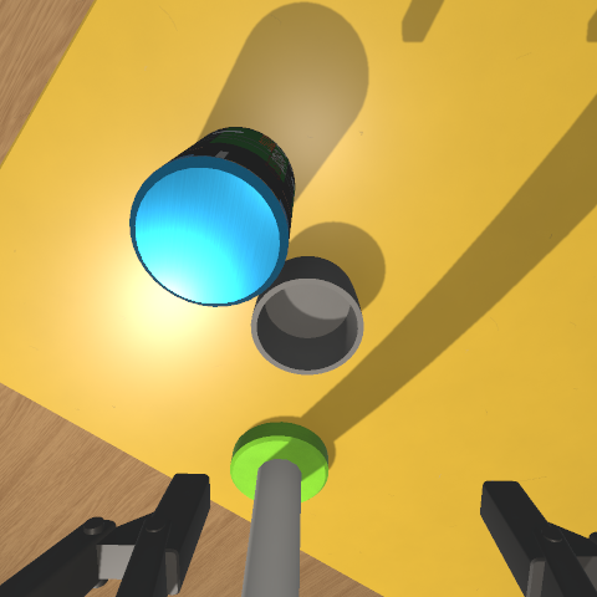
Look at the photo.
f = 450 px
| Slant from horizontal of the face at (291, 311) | 0 deg |
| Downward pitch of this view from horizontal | 62 deg |
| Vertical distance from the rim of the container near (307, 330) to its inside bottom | 4 cm |
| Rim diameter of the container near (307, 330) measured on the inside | 7 cm |
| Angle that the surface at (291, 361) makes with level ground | 88 deg |
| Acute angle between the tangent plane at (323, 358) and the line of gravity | 1 deg |
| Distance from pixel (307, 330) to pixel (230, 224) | 16 cm |
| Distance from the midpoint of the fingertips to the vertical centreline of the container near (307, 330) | 5 cm |
